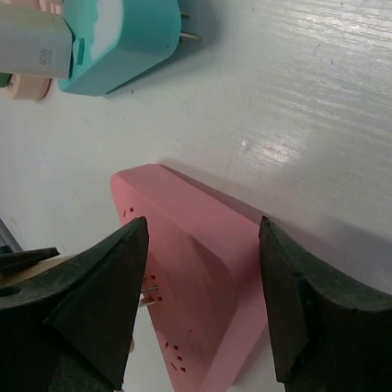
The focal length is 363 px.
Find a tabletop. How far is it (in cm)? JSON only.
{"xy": [355, 100], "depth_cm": 14.5}
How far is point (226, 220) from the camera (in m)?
0.174
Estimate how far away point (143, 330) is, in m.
0.299
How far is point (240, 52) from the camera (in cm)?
18.2
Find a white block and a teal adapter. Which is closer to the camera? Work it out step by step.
White block: at (15, 40), depth ≈ 20.9 cm
Teal adapter: at (125, 17), depth ≈ 16.4 cm
Depths: 16.4 < 20.9
Closer: teal adapter
